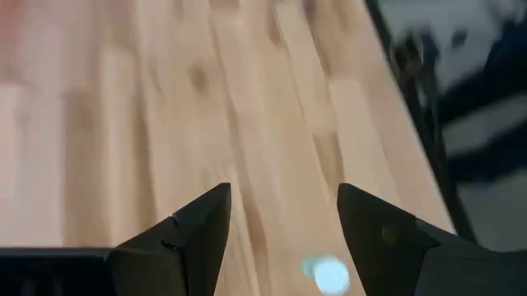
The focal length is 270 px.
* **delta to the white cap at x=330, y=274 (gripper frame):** 2.3 in to the right / 6.4 in down / 4.8 in forward
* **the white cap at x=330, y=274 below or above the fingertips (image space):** below
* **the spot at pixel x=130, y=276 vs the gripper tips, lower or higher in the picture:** lower
